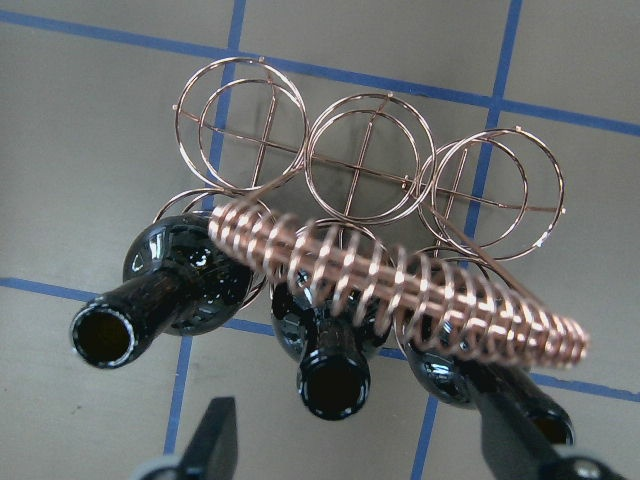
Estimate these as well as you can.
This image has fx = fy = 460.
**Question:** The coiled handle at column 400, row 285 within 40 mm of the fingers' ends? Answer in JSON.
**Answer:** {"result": false}

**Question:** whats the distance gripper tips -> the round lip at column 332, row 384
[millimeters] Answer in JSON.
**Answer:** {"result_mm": 15}

